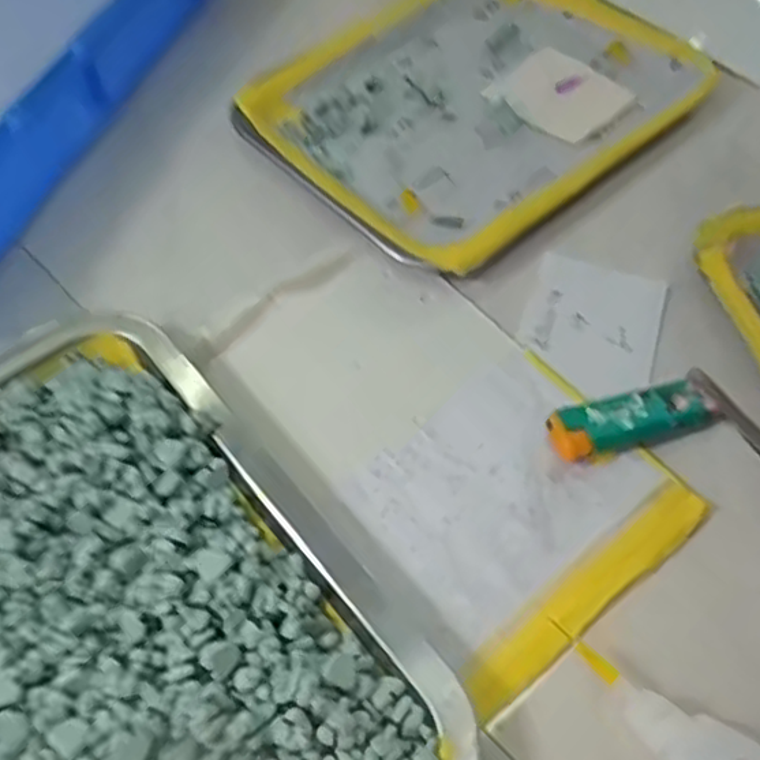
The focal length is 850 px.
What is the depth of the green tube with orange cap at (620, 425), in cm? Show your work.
Edge pixels: (548, 438), (707, 401)
Actual span ≈ 7.1 cm
Apparent span = √((707 - 548)² + (438 - 401)²) = 163 px
Depth = focal length × actual span / apparent span = 850 × 7.1 / 163 = 37.0 cm
